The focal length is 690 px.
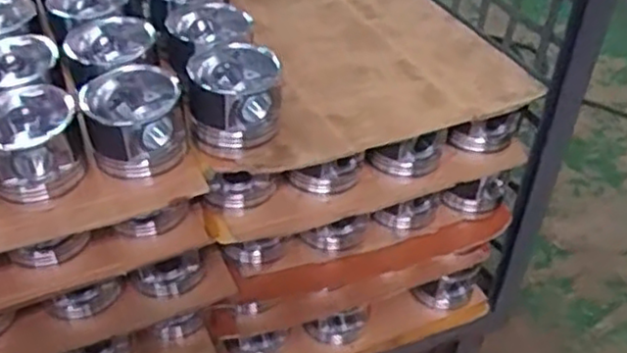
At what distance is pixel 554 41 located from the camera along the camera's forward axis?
97.7 cm

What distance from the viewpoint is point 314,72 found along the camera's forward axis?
1.018 m

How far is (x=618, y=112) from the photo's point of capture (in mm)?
1977

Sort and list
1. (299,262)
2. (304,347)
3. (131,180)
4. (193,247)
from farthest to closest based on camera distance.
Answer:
(304,347), (299,262), (193,247), (131,180)

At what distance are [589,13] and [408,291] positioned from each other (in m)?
0.529

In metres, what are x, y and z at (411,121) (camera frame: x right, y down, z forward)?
(0.129, -0.074, 0.924)

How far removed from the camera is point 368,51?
1076mm

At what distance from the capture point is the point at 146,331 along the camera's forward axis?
3.244ft

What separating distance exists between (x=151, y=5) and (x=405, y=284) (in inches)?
23.05

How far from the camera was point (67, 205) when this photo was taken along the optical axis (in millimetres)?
773

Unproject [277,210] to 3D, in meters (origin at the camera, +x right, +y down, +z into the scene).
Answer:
(-0.050, 0.046, 0.939)

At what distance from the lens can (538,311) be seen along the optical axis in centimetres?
147.3

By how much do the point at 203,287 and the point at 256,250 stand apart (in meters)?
0.091

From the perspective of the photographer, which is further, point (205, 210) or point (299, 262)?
point (299, 262)

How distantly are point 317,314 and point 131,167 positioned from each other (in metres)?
0.437

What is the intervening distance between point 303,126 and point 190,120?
15.1cm

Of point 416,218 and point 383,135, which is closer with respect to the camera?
point 383,135

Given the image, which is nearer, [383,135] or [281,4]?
[383,135]

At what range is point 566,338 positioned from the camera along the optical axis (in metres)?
1.419

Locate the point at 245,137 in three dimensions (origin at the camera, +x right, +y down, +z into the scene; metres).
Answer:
(-0.084, -0.047, 0.835)

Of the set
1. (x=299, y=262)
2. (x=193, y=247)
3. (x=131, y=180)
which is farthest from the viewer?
(x=299, y=262)

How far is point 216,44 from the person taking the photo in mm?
851

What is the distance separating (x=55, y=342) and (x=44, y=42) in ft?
1.266
